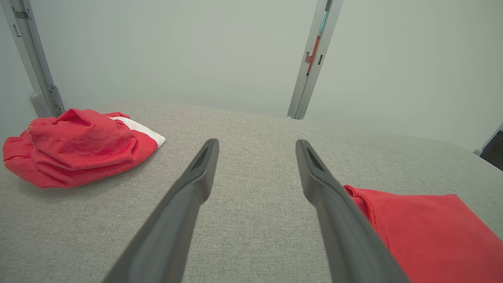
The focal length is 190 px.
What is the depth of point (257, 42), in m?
0.666
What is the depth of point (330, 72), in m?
0.717
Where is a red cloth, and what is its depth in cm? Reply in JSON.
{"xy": [77, 147], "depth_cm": 19.6}
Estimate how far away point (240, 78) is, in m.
0.730
